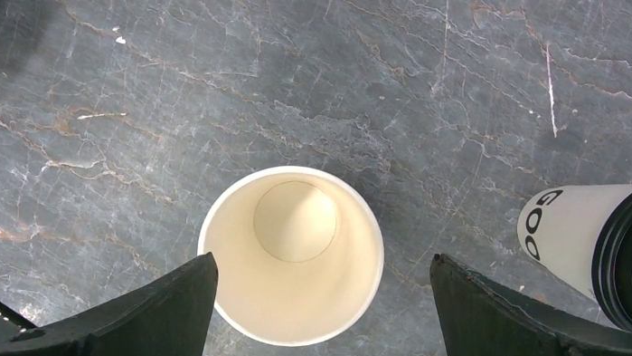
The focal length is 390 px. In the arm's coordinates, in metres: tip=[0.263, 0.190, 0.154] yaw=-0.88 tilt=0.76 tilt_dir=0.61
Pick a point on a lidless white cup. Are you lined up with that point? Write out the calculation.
Lidless white cup: at (290, 235)
Where the gripper would land if lowered vertically: (311, 215)
Gap right in the picture ≈ -0.016 m
Gap up in the picture ≈ -0.016 m
Picture right, in the arm's axes = (cos(yaw), sin(yaw)) = (cos(-0.88), sin(-0.88)) = (0.637, -0.771)
Picture up, in the arm's axes = (-sin(yaw), cos(yaw)) = (0.771, 0.637)
Move = gap right * picture right + gap up * picture up = -0.016 * (0.637, -0.771) + (-0.016) * (0.771, 0.637) = (-0.023, 0.002) m
Target = tip + move = (0.263, 0.190) + (-0.023, 0.002) = (0.240, 0.192) m
Length of the move = sqrt((-0.023)^2 + 0.002^2) = 0.023 m
Lined up (within 0.02 m)? 0.023 >= 0.02, so no
